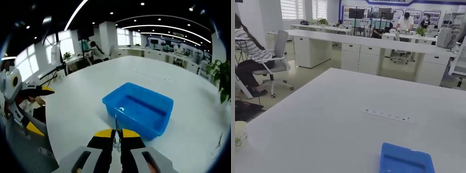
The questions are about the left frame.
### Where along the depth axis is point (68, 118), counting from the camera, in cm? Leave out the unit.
21.1

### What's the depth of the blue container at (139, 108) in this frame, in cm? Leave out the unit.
22.7

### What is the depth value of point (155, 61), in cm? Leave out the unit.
74.8

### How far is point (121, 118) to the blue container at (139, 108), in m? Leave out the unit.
0.078

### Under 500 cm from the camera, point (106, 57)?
yep

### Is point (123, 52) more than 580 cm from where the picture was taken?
nope

